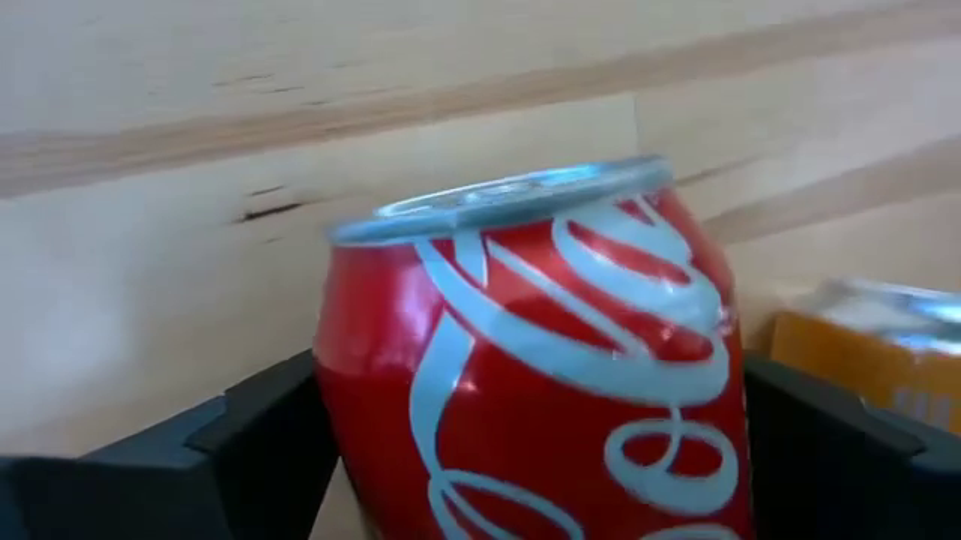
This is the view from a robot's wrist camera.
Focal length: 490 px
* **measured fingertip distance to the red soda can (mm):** 49
